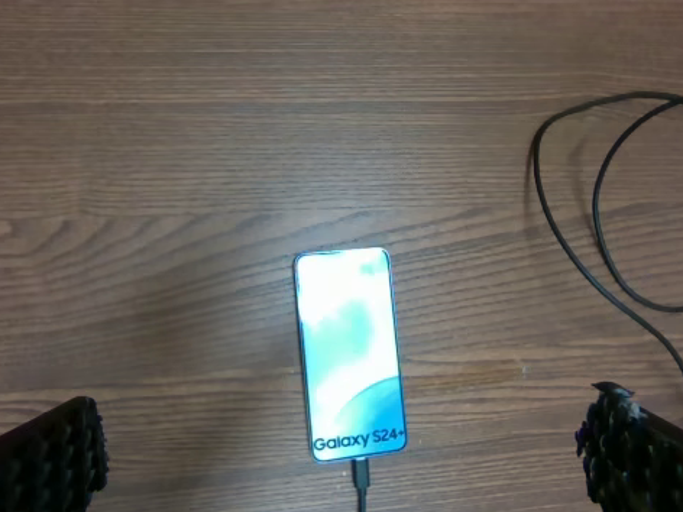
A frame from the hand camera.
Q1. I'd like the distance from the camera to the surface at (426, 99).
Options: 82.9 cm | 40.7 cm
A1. 40.7 cm

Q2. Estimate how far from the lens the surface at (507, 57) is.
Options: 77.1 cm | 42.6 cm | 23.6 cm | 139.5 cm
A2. 42.6 cm

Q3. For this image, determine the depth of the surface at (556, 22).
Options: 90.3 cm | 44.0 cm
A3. 44.0 cm

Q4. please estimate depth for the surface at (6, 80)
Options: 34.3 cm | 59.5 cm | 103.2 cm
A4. 34.3 cm

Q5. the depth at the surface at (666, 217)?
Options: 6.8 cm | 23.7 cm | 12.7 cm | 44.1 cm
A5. 44.1 cm

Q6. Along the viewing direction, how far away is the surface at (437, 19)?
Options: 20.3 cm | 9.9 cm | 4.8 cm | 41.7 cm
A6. 41.7 cm

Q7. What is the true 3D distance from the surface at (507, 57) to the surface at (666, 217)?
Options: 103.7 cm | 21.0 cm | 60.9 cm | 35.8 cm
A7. 21.0 cm

